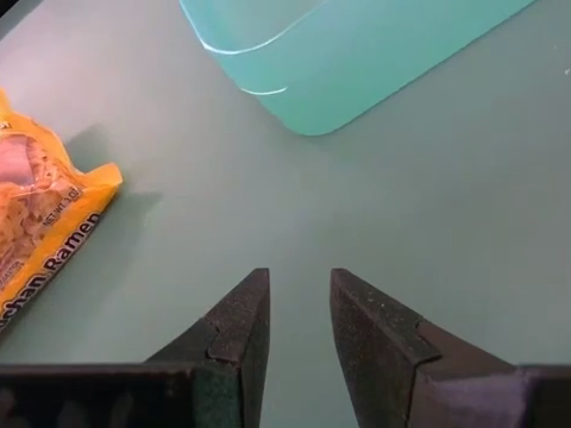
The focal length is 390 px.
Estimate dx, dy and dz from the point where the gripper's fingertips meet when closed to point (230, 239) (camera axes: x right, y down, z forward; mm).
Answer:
(-28, -9, 53)

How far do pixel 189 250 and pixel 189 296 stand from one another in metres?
0.020

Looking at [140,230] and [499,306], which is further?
[140,230]

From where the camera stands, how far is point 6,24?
0.280 meters

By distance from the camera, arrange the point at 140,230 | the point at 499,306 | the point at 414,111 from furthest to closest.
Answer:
1. the point at 140,230
2. the point at 414,111
3. the point at 499,306

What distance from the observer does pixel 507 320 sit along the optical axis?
121 mm

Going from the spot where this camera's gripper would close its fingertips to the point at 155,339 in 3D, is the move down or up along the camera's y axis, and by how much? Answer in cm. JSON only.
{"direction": "down", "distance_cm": 3.3}

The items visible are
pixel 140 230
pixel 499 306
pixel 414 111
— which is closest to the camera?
pixel 499 306

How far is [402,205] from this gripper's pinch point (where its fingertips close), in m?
0.056

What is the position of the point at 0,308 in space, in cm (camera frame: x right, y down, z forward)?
(-13.4, 4.4, 17.2)

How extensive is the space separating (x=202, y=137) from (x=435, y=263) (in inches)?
4.63

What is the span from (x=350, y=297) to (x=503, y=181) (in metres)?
0.081

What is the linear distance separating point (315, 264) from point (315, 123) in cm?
5.4

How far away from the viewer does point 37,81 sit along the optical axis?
24.6cm

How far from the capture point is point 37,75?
0.248 m

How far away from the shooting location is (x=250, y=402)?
71 mm

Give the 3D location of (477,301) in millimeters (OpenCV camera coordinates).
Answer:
(61, 28, 126)

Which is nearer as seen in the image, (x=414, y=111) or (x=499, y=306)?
(x=499, y=306)

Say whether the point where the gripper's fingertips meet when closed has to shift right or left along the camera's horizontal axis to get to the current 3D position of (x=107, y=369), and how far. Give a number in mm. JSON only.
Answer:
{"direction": "left", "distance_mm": 21}

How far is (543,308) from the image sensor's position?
0.119m

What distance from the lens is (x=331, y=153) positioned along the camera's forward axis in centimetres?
15.9

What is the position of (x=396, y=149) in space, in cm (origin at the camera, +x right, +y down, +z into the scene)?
(4.2, -2.5, 15.0)

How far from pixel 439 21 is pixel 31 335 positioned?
22.4 cm

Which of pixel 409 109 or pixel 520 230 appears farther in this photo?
pixel 409 109

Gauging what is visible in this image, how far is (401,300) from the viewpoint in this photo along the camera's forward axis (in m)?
0.133

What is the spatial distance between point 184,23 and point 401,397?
0.711 ft

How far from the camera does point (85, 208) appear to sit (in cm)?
18.1
